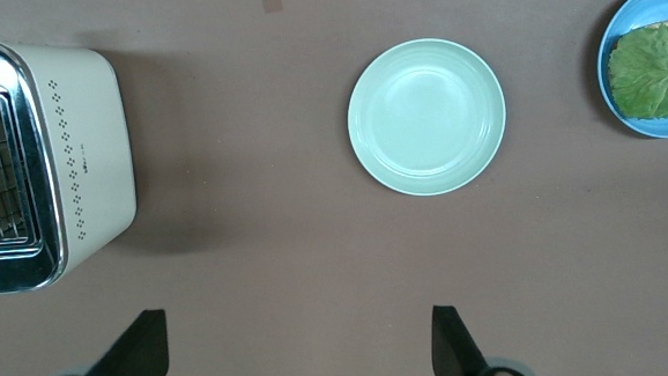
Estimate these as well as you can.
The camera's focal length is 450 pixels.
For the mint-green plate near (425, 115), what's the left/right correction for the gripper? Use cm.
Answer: About 13.2 centimeters to the right.
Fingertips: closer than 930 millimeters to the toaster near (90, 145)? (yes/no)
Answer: yes
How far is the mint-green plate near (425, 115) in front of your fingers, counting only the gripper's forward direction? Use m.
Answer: Around 0.423 meters forward.
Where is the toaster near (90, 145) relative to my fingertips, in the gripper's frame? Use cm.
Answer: Move the gripper 25.5 centimeters to the left, 3.7 centimeters up and 33.0 centimeters forward.
